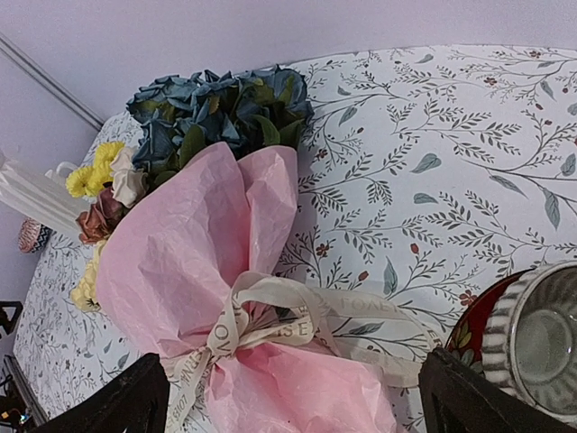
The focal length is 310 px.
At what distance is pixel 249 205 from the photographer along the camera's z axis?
0.266m

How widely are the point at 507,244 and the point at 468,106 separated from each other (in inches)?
6.23

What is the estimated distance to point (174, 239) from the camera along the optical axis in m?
0.228

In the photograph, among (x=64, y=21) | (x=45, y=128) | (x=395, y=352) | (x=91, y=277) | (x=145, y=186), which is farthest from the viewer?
(x=45, y=128)

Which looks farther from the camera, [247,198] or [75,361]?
[75,361]

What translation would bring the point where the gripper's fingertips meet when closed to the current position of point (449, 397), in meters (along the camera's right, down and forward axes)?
(0.049, 0.005, -0.018)

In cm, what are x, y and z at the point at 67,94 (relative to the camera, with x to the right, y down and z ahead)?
(-62.6, -33.7, 66.0)

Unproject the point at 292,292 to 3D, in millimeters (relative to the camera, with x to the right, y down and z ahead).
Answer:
(2, 49, 189)

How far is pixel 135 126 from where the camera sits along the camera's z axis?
612 mm

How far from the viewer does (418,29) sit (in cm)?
32.5

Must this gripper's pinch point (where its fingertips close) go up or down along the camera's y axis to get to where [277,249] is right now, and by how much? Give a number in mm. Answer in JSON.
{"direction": "up", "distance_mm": 24}

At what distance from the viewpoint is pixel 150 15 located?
402 millimetres

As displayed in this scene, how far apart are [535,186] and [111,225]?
0.437 m

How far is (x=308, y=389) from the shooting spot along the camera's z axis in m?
0.185

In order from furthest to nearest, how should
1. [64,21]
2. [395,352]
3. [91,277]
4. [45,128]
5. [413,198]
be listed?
1. [45,128]
2. [64,21]
3. [91,277]
4. [413,198]
5. [395,352]

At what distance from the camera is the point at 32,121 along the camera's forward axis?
1.970 ft

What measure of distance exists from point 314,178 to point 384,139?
0.087 m

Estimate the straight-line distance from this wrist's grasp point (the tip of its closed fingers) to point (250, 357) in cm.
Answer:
12.9

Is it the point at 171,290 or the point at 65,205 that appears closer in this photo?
the point at 171,290

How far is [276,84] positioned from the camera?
1.025 ft

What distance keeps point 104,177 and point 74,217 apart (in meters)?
0.166

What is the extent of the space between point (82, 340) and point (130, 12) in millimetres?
552

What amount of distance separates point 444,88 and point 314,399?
1.107ft

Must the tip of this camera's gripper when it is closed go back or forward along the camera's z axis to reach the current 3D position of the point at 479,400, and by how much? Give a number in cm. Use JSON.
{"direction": "back", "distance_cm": 3.4}

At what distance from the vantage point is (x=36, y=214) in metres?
0.407

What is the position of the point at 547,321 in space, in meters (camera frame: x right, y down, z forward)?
(0.186, 0.077, 0.158)

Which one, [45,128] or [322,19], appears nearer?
[322,19]
